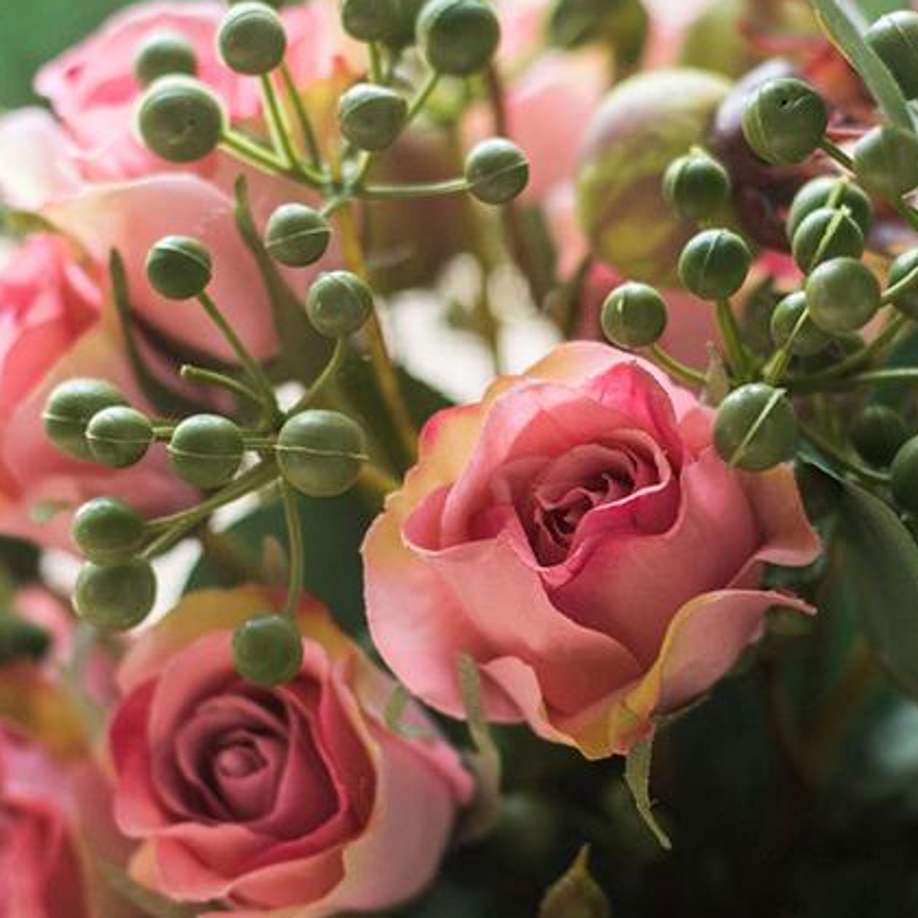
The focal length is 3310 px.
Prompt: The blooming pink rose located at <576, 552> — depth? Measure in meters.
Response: 0.315 meters

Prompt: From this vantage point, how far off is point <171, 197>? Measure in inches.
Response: 13.7 inches

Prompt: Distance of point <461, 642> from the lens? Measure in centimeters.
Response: 32.4 centimeters

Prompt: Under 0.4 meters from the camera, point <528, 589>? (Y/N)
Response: Y

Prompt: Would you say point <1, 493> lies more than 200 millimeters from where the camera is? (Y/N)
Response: Y

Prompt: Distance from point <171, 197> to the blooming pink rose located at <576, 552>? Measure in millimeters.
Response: 65 millimeters

